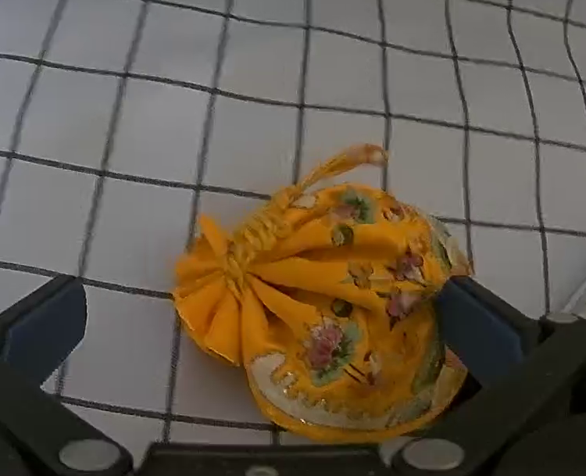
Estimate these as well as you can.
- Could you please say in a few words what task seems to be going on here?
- Possibly picking up or placing a small fabric pouch
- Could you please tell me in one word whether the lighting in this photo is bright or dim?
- Dim
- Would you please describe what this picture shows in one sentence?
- A yellow-orange drawstring pouch with a floral pattern lies on a white cloth with a dark grid pattern, with the dark jaws of a gripper on either side at the bottom of the view.
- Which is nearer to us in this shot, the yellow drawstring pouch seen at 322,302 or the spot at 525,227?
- Going with the yellow drawstring pouch seen at 322,302.
